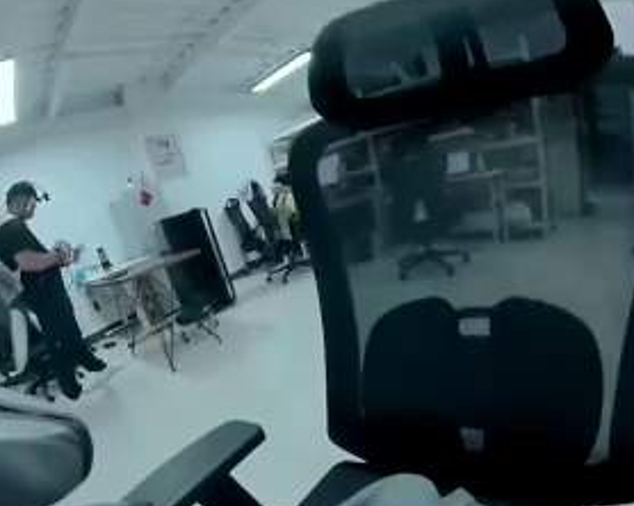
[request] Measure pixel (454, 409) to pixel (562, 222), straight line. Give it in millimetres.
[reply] 279
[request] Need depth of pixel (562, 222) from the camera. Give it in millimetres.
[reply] 342
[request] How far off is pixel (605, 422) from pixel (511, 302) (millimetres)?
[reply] 195
